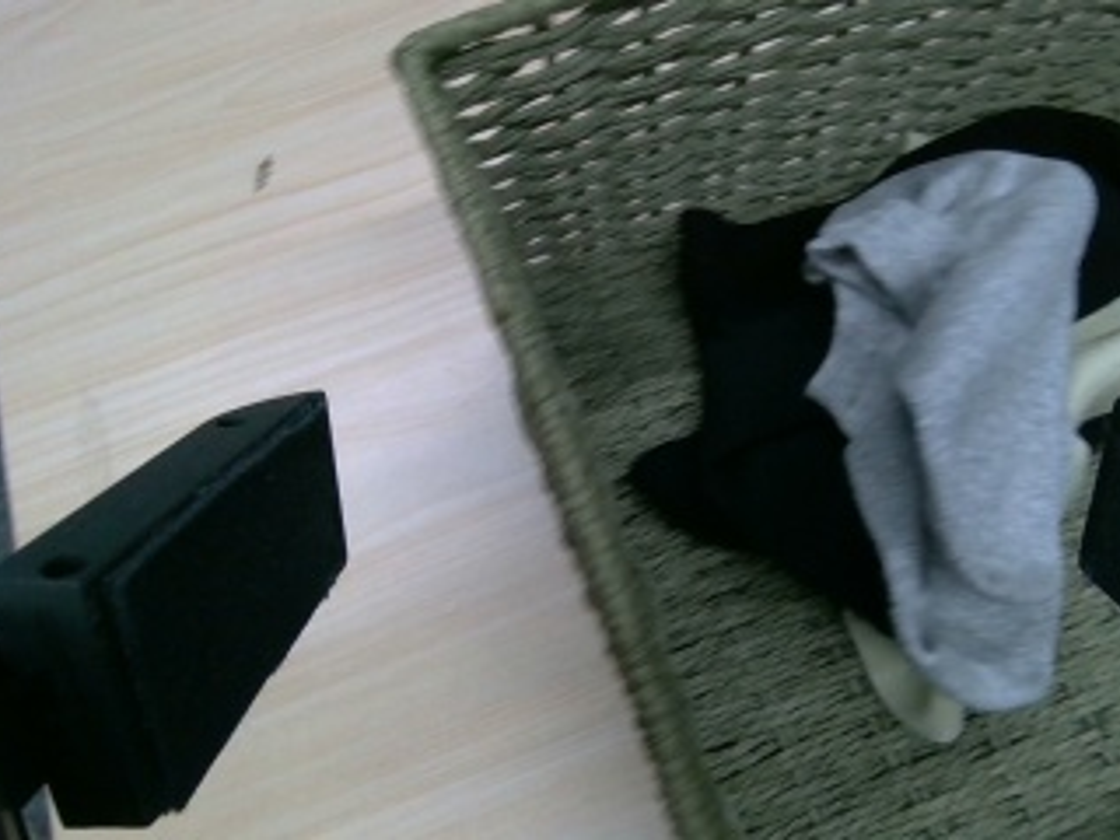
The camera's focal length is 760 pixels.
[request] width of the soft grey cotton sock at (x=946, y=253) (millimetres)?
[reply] 61 millimetres
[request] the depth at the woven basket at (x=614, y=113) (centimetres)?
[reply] 19.9 centimetres
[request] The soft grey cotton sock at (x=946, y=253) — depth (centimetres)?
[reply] 20.6 centimetres
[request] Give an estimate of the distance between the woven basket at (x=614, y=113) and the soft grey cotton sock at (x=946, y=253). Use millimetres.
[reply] 97 millimetres
